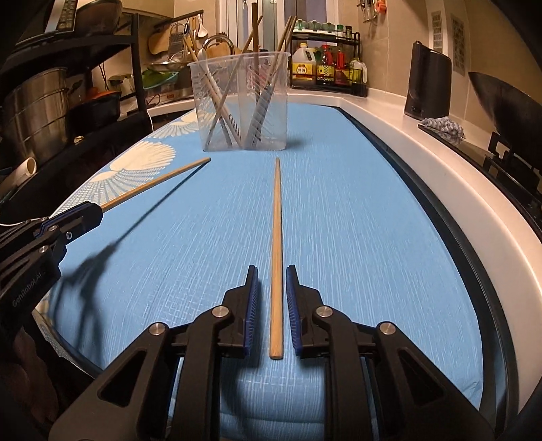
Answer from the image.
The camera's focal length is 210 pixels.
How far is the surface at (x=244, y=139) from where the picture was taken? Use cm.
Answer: Around 30.7 cm.
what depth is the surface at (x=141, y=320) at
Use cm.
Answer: Around 9.9 cm.
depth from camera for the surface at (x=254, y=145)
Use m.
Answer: Around 0.310 m.
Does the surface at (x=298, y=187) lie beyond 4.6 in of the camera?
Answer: Yes.
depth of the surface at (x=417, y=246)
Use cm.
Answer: Around 14.5 cm.
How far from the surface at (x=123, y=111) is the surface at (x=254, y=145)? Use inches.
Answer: Around 40.5 in.
